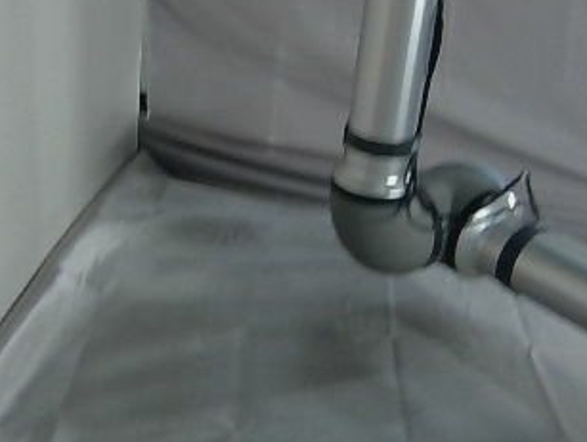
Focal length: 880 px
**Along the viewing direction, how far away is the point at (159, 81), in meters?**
about 1.448 m

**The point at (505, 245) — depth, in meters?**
about 1.003 m

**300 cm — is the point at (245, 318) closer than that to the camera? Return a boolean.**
true

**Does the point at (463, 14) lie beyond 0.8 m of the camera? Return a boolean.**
true

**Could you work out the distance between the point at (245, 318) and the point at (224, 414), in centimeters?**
about 18.8 cm

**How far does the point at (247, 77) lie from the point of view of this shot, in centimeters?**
about 142.8 cm

